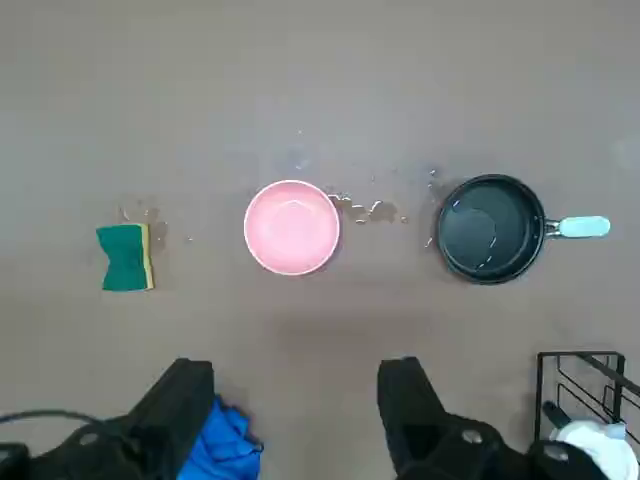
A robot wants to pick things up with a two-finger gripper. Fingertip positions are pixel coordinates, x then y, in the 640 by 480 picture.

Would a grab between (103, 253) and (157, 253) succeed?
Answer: Yes

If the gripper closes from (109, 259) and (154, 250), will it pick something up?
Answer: Yes

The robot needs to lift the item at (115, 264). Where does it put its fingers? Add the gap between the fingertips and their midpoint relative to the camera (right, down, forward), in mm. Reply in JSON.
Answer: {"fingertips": [[103, 254], [158, 259]], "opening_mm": 88, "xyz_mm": [-300, 20, 600]}

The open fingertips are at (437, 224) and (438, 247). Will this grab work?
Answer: No

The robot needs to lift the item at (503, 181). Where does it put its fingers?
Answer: [[474, 292], [484, 259]]

